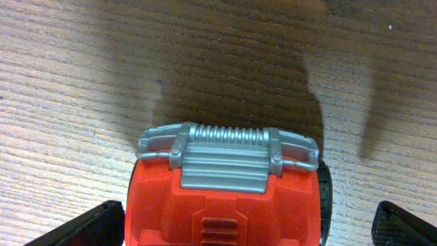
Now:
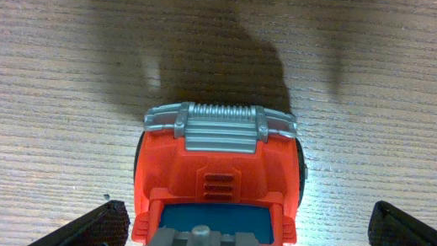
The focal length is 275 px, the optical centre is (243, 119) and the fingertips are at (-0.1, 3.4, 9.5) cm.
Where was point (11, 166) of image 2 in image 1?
[26, 171]
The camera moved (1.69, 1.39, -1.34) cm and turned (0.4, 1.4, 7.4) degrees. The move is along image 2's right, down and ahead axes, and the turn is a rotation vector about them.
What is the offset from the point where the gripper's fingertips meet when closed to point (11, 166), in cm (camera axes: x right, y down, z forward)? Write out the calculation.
Same point in image 1: (26, 171)
Lens distortion: small
Corrected for the turn = (26, 171) rotated by (-0.4, -1.4, -7.4) degrees = (23, 203)
Shift in y = 203 - 166 = 37 px
Pixels from centre = 203 - 119 = 84 px
Depth = (focal length · move down - pixels from centre · move ahead) / shift = (275 · 1.39 - 84 · (-1.34)) / 37 = (382.25 - (-112.56)) / 37 = 494.81 / 37 = 13.4 cm
Right of the camera ≈ -11.5 cm
Down from the camera ≈ 2.3 cm
Offset = (right, down, depth) - fingertips = (-11.5, 2.3, 13.4) - (-0.1, 3.4, 9.5) = (-11.4, -1.1, 3.9) cm
Between the fingers? no
